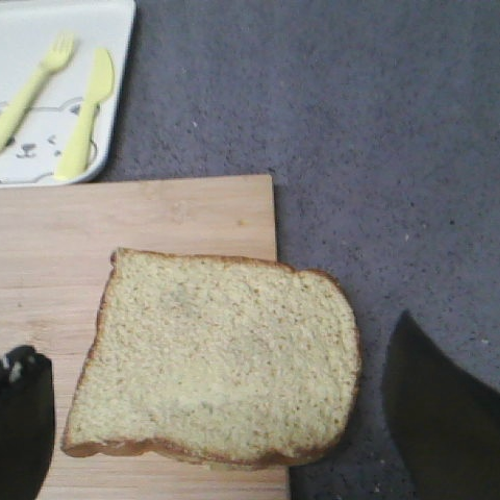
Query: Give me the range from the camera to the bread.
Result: About 27.0 centimetres.
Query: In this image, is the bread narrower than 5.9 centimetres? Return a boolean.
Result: False
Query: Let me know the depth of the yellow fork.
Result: About 43.8 centimetres.
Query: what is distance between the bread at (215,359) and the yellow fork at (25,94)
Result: About 29.6 centimetres.
